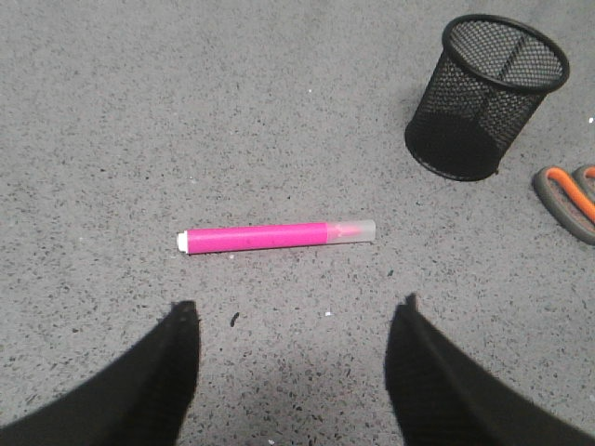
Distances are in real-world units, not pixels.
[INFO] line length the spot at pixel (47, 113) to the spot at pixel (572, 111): 46.9 cm
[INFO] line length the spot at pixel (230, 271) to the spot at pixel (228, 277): 0.4 cm
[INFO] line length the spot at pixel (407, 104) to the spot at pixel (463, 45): 8.1 cm
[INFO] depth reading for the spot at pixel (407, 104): 42.0 cm
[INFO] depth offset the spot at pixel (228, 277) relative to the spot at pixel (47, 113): -6.1 cm
